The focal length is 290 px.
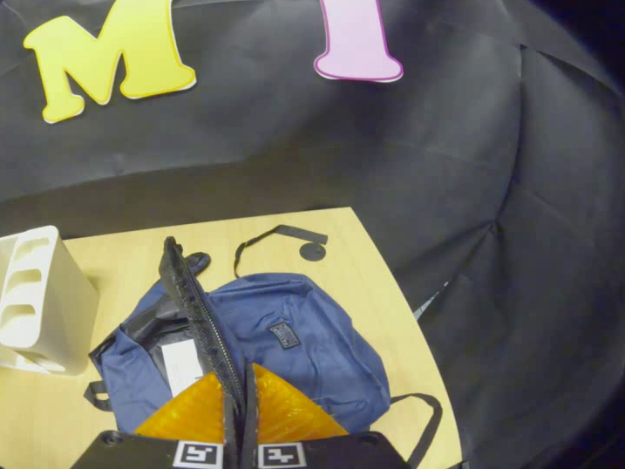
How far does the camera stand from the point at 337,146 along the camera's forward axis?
1.887ft

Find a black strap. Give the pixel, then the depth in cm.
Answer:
[309, 235], 64.4 cm

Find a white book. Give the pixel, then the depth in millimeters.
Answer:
[183,365], 354 millimeters

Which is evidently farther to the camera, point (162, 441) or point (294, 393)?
point (294, 393)

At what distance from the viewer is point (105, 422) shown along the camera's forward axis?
254 mm

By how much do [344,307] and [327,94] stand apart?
0.436 meters

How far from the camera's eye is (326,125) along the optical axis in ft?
1.740

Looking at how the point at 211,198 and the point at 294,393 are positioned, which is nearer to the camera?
the point at 294,393

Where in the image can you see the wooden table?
(16, 413)

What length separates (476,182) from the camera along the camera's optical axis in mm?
633

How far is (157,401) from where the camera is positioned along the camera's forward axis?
29.7 centimetres

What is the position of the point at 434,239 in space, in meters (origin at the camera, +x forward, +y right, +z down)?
(0.752, 0.343, 0.005)

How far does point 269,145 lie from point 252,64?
185 millimetres

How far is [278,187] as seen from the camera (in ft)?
2.072

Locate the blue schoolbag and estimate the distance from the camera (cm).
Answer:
(295,343), 37.3 cm

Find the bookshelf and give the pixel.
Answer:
(25, 309)

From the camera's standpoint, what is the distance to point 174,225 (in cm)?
64.7

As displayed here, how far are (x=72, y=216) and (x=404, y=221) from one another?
0.848m

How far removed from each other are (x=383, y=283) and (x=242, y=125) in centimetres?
43.1

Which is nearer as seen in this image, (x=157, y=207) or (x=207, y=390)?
(x=207, y=390)

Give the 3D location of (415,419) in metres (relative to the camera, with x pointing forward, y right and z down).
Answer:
(0.326, 0.180, 0.296)

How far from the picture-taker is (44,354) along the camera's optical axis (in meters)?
0.236
